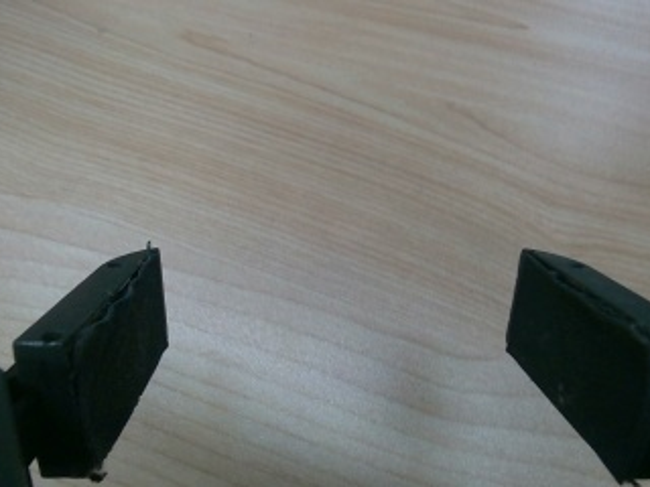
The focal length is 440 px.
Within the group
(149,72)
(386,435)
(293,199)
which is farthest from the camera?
(149,72)

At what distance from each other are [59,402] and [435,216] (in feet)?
0.42

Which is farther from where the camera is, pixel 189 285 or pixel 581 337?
pixel 189 285

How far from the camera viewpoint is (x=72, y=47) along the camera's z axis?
7.14 inches

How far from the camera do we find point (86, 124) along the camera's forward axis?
6.51 inches

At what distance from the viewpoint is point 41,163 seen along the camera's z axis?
0.16 metres

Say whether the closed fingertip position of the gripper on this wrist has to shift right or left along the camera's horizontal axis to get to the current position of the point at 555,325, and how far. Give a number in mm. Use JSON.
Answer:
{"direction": "right", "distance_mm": 41}

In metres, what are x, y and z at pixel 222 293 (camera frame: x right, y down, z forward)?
(-0.033, 0.016, 0.142)

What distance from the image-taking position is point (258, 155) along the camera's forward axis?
165mm

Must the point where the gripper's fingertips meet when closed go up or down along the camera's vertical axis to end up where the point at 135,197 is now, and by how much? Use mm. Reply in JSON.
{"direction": "up", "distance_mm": 23}

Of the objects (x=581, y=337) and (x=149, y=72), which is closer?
(x=581, y=337)

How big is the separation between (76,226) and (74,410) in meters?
0.10

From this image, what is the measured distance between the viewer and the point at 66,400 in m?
0.06

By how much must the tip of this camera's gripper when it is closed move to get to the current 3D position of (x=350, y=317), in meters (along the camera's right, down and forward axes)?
(0.006, 0.017, 0.029)

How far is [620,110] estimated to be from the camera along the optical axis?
187 mm

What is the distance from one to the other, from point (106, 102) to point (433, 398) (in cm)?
16.2

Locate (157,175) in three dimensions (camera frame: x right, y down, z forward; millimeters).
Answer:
(-61, -25, 158)

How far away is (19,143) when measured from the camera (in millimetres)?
160

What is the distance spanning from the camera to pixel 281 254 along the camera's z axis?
149mm

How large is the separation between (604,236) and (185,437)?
0.15 meters

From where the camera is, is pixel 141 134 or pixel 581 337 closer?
pixel 581 337

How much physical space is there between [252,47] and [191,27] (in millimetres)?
30

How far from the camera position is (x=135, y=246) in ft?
0.48

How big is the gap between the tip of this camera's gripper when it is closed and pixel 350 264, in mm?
37

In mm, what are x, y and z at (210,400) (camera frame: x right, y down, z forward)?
(-34, 46, 128)

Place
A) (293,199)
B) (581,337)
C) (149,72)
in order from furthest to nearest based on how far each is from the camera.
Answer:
1. (149,72)
2. (293,199)
3. (581,337)

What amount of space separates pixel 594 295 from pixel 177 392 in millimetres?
109
